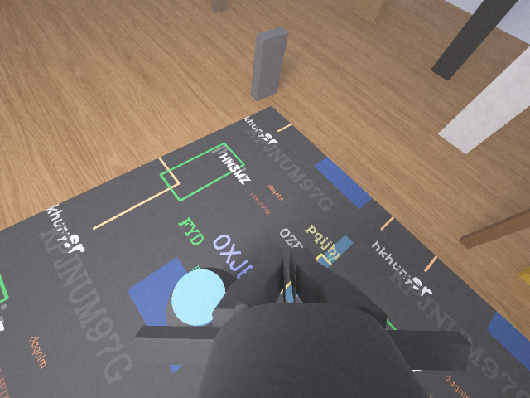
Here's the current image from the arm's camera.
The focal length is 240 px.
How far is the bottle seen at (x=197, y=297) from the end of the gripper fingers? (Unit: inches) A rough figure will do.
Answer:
2 in
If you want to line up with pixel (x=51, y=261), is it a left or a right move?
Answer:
Left
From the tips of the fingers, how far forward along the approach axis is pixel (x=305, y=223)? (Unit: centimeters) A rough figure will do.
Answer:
24 cm
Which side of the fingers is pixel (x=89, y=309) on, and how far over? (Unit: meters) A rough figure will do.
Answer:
Left by 0.22 m
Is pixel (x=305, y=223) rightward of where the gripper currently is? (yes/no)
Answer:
Yes
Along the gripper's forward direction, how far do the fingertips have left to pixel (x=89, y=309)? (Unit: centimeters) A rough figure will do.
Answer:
12 cm
